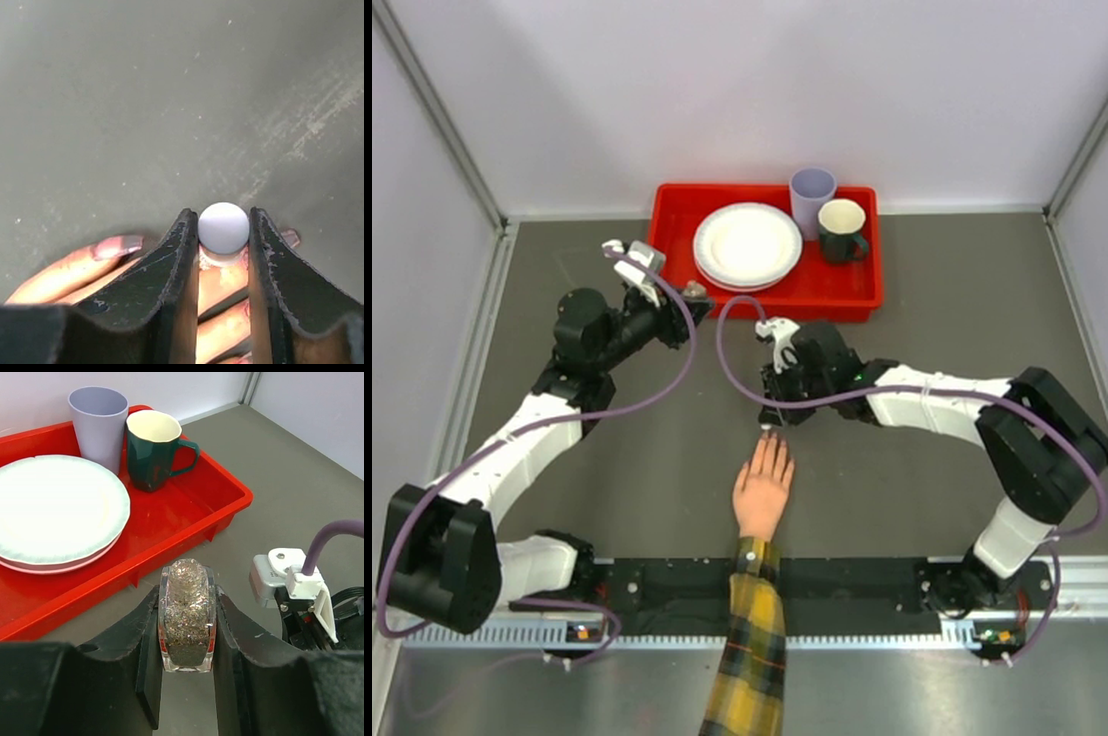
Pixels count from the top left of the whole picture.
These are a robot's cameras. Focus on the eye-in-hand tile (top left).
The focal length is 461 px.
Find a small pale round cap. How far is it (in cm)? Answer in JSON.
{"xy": [223, 227], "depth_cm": 13.3}
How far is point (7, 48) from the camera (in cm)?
22.9
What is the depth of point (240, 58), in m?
0.185
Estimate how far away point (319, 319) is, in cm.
6.9
